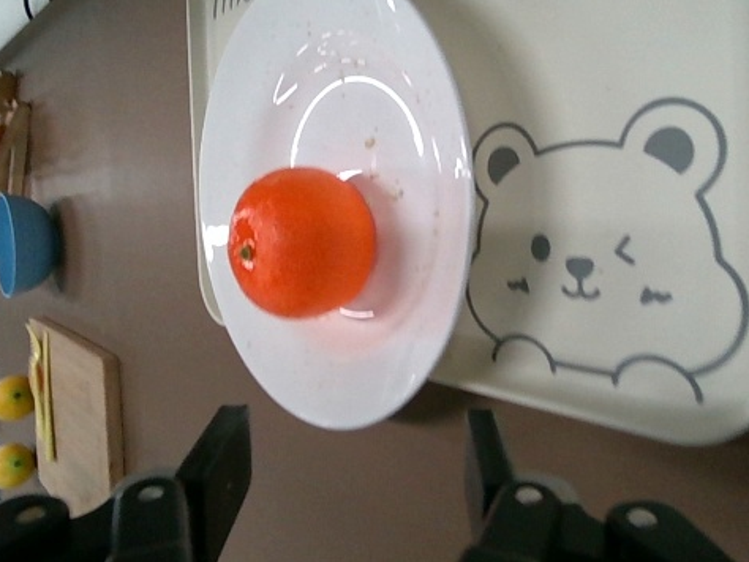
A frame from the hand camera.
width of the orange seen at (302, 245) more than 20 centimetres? No.
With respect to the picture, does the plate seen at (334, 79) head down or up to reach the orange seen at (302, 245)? Down.
